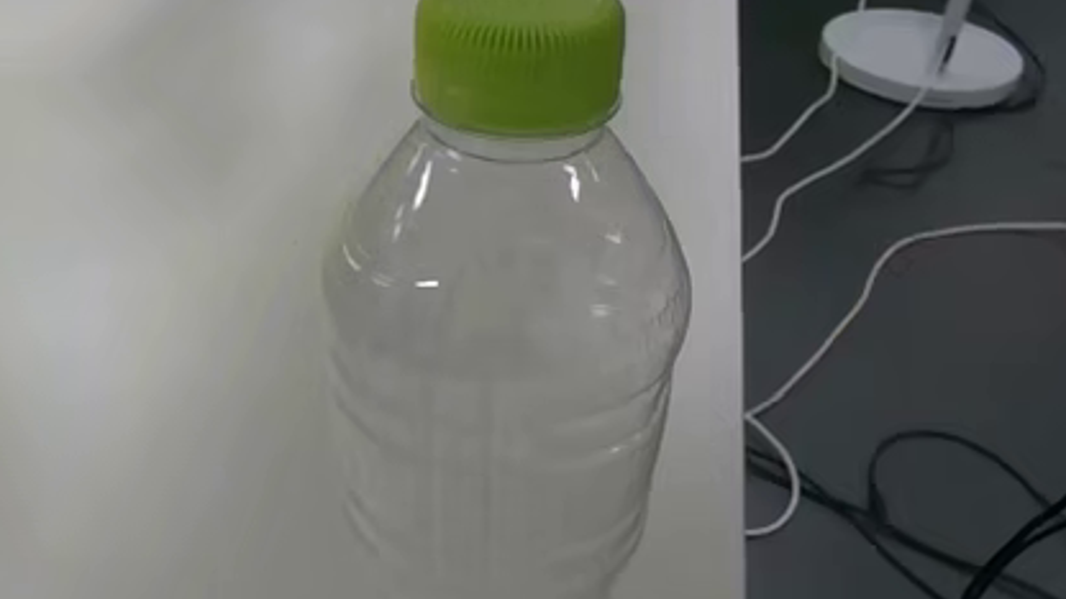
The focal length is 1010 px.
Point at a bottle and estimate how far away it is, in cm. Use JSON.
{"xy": [506, 334], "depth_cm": 15.7}
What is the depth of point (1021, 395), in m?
1.501
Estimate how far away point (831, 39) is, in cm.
234.3
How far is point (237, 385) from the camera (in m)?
0.388
